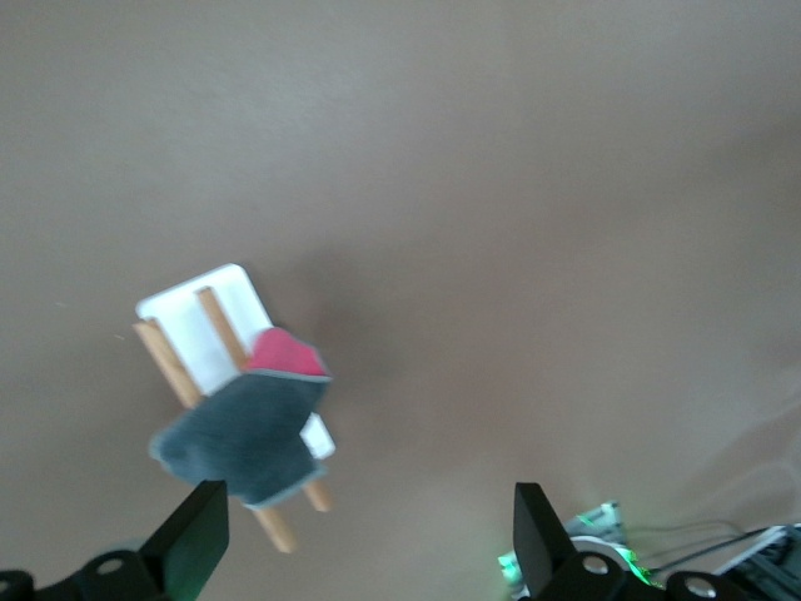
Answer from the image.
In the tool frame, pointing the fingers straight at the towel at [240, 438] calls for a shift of 11.9 centimeters left and 6.1 centimeters down.
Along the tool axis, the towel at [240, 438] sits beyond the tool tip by 21.2 centimeters.
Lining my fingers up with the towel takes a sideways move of 11.9 centimeters left.
